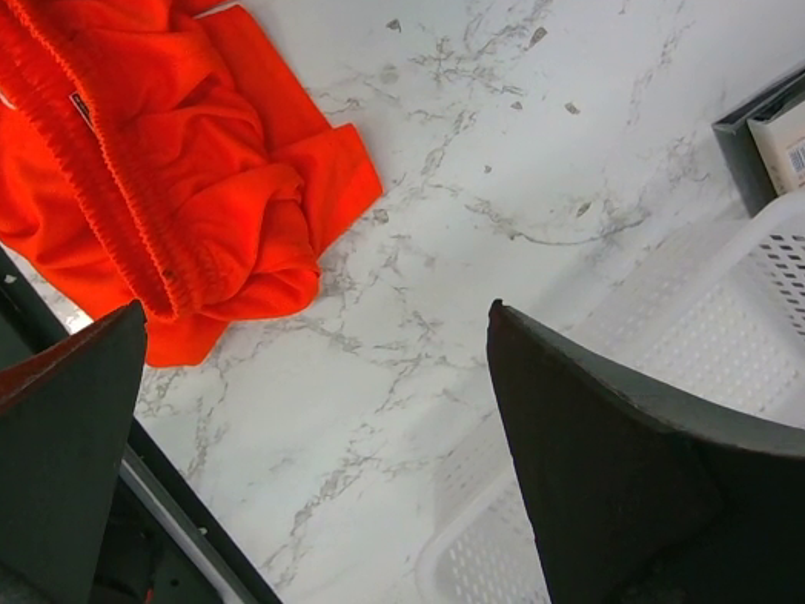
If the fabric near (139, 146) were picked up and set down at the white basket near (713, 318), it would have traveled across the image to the right.
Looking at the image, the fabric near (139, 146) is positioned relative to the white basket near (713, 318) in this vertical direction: up.
